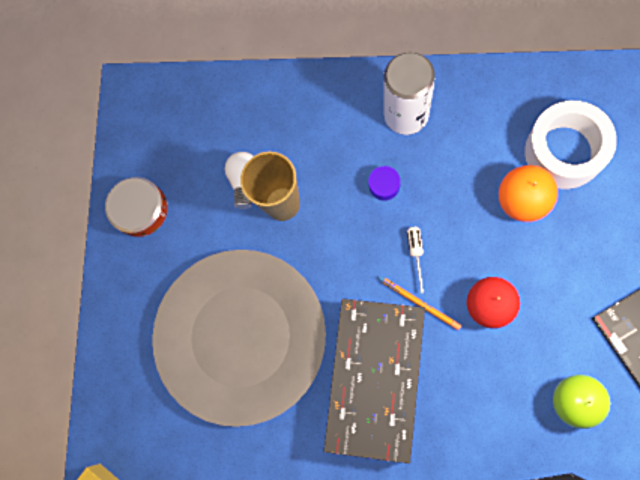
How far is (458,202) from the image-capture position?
2.899ft

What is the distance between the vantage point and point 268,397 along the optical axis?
835 millimetres

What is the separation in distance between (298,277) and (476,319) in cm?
25.3

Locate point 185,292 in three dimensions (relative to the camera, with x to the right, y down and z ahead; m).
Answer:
(-0.194, 0.077, 0.882)

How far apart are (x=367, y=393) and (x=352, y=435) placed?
0.057 m

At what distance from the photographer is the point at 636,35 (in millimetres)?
1907

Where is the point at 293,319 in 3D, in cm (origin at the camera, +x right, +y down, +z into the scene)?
(-3.7, 11.4, 86.2)

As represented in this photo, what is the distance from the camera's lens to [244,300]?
0.879m

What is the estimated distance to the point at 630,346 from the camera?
2.629ft

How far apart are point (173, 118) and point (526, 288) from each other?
1.923 feet

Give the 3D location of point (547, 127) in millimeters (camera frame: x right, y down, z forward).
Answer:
(313, -153, 846)

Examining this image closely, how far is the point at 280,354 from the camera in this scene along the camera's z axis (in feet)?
2.806

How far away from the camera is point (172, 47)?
206.8cm

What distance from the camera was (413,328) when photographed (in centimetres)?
80.3

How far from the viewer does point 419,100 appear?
0.810 metres
